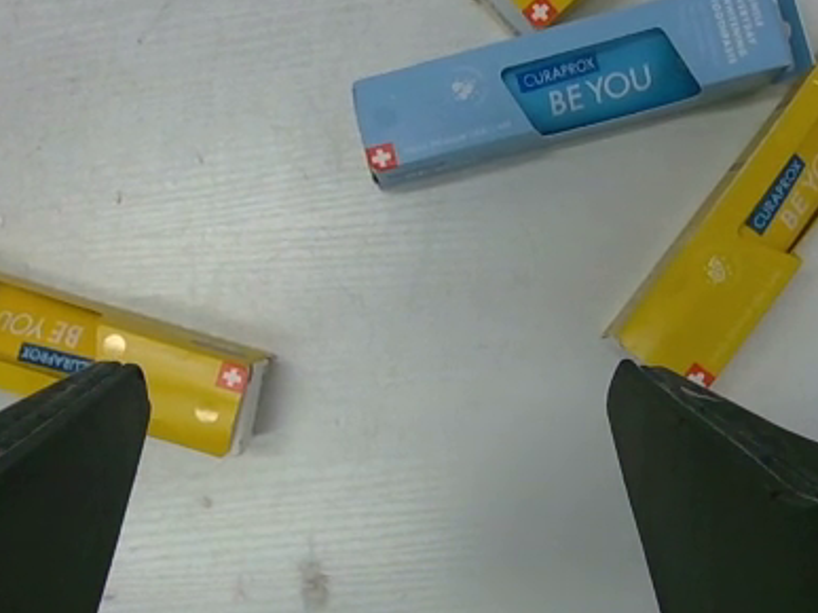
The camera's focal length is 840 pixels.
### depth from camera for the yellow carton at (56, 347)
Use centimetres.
around 32.3 cm

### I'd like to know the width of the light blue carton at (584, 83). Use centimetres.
around 4.1 cm

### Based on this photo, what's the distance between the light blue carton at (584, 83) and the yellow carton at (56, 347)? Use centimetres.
around 22.7 cm

